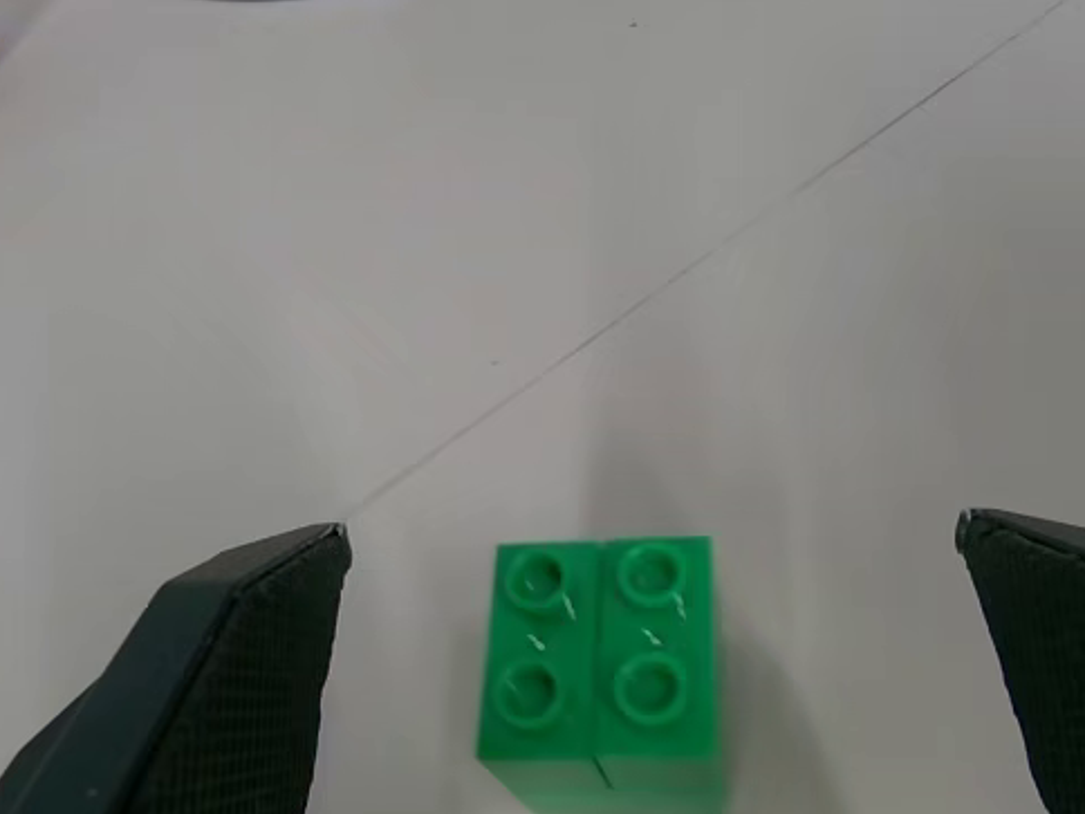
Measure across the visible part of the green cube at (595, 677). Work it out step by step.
Physical size ~ 3.1 cm
Edges: (487, 677), (718, 677)
Size in the image = 718 - 487 = 231 px
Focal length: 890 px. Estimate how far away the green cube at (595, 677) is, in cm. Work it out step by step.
Distance = focal length * physical size / size in the image = 890 * 3.1 / 231 = 11.9 cm
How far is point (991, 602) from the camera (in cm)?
9.6
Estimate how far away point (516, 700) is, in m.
0.118
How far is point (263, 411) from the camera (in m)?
0.200
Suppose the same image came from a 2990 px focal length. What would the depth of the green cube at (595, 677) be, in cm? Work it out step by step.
Distance = focal length * physical size / size in the image = 2990 * 3.1 / 231 = 40.1 cm
